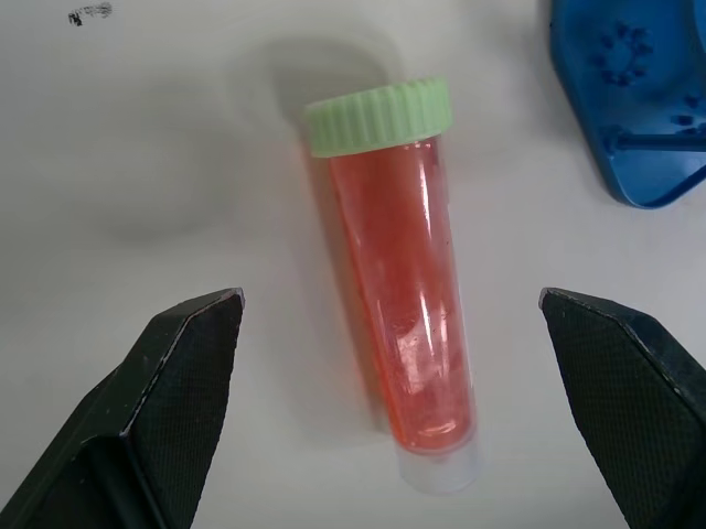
Which has more distance from the camera: the spot at pixel [560, 297] or the spot at pixel [687, 403]? -> The spot at pixel [560, 297].
Guess how far the spot at pixel [98, 46] is from the lens. Roughly is fine. -> 0.10 m.
Checking: how far is the spot at pixel [404, 229] from my camera right now? Roughly is fine. -> 0.12 m.
